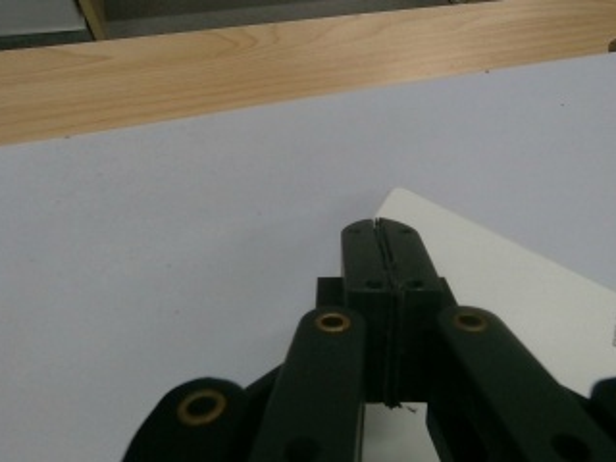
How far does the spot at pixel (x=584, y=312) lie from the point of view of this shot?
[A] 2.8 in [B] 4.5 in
B
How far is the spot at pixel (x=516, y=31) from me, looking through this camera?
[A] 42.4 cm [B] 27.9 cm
B
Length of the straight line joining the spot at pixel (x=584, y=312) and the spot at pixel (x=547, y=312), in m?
0.011 m
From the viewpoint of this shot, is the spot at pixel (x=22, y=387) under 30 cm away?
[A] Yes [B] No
A
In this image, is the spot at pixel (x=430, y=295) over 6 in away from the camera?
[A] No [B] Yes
A
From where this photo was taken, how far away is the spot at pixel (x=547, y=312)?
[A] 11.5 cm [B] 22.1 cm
A
